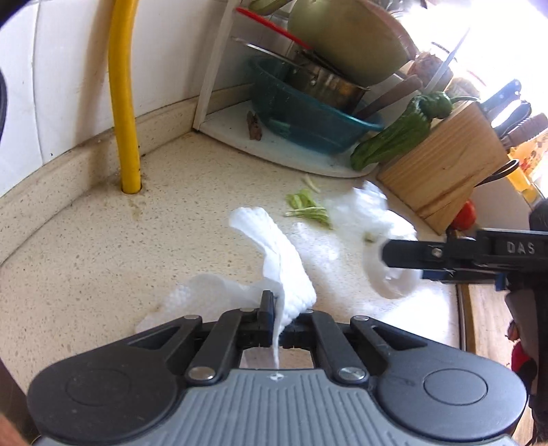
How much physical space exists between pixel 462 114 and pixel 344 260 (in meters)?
0.310

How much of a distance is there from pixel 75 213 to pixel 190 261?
12.7 centimetres

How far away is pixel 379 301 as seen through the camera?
27.1 cm

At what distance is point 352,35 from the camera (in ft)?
0.723

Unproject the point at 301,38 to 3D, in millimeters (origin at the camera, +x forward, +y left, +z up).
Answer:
(258, -32, 253)

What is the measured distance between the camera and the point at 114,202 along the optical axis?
21.3 cm

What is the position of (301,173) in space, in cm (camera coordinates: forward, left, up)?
(35.2, -3.5, 8.8)

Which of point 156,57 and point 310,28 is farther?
point 310,28

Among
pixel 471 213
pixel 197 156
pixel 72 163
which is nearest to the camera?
pixel 72 163

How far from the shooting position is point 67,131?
0.136 m

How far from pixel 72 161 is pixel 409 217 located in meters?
0.477

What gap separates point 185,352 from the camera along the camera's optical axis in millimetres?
74

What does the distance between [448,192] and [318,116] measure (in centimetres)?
26.1

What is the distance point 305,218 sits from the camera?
0.304m

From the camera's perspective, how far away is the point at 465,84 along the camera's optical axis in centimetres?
35.0

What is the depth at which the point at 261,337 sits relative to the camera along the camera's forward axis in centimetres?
9.4

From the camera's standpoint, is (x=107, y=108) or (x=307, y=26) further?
(x=307, y=26)

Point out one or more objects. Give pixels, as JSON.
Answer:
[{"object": "paper towel", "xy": [274, 254]}]
